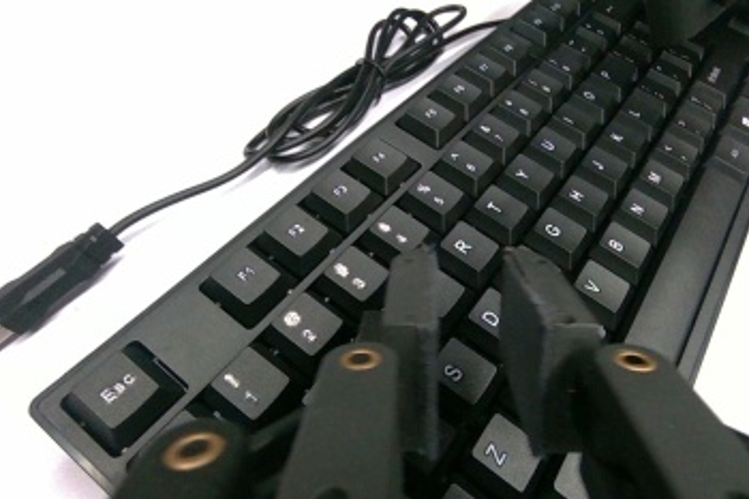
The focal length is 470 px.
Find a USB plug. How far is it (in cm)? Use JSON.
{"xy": [33, 296], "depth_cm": 12.4}
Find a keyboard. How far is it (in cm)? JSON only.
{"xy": [576, 148], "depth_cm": 16.7}
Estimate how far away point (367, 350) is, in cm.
7.2
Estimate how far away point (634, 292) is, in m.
0.14
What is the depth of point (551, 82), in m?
0.18
